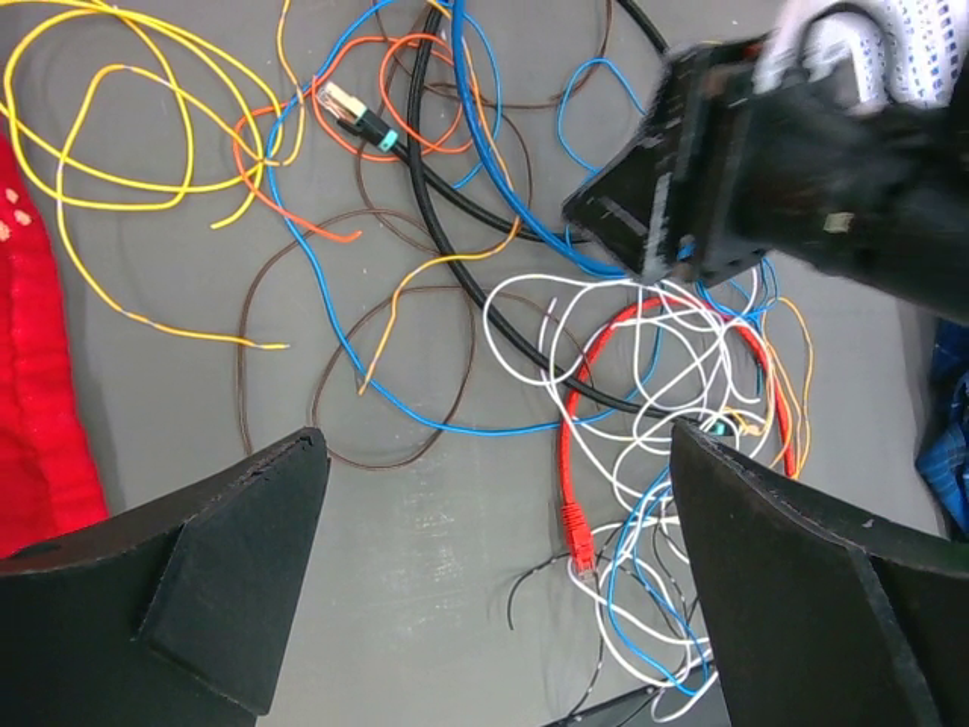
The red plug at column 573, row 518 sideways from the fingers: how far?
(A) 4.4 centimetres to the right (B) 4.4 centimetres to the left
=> A
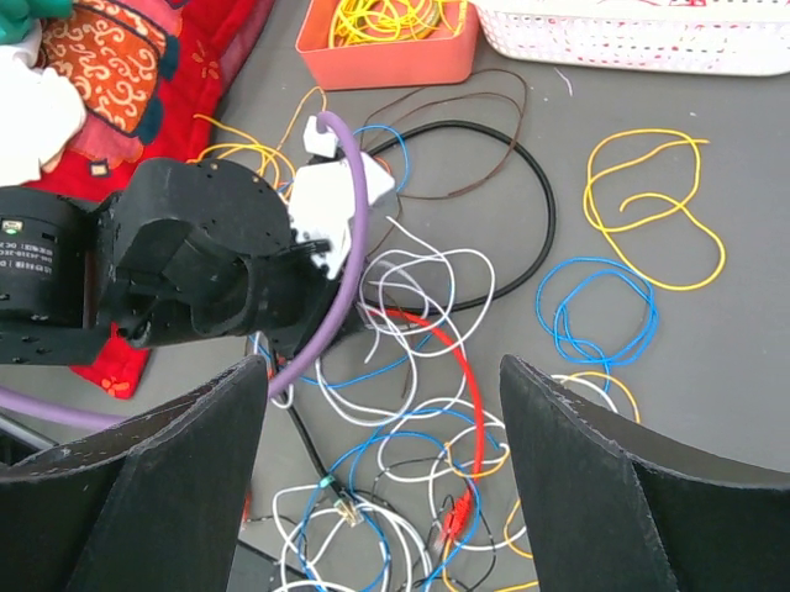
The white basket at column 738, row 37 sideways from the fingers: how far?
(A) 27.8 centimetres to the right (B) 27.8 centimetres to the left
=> A
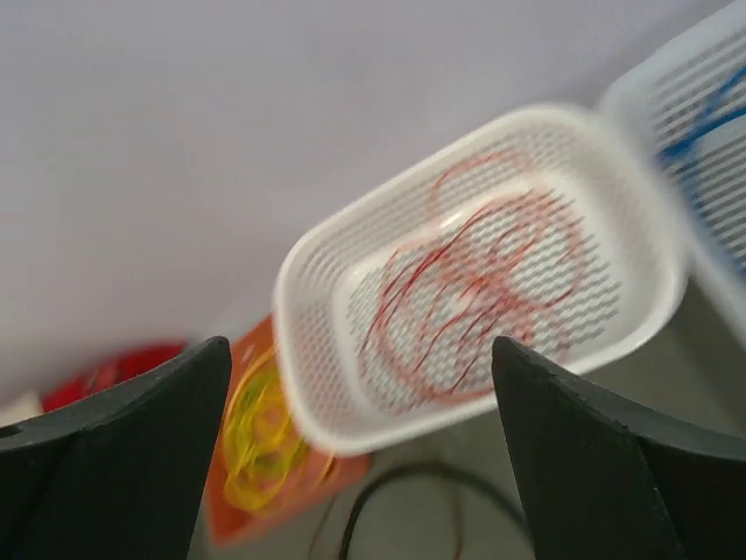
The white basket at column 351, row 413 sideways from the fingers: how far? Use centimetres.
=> 1.9 centimetres to the left
